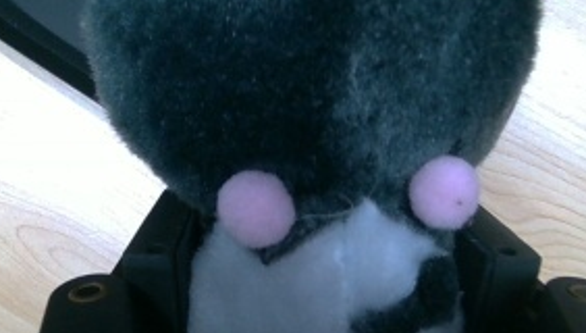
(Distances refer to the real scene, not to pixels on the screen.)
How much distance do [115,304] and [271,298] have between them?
0.076 ft

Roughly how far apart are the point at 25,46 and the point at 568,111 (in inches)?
10.27

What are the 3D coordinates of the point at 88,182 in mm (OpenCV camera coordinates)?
(-108, 8, 233)

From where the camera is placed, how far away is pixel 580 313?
0.064 meters

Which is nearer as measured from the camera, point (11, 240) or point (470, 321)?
point (470, 321)

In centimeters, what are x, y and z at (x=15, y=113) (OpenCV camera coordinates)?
(-14.4, -2.8, 23.0)

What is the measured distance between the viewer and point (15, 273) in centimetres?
24.0

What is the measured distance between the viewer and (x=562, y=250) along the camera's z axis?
0.231m

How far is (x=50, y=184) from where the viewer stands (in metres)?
0.234

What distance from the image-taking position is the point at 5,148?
0.762 ft

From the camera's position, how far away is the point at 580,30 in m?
0.218

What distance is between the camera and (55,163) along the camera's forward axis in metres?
0.232

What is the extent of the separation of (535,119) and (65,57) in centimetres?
23.1

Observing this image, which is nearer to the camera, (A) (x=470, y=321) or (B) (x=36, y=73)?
(A) (x=470, y=321)

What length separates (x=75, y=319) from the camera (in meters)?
0.061

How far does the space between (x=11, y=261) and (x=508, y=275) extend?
0.256m

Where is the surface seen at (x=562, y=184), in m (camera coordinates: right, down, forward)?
(0.132, 0.009, 0.227)

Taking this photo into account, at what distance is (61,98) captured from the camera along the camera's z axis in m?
0.228
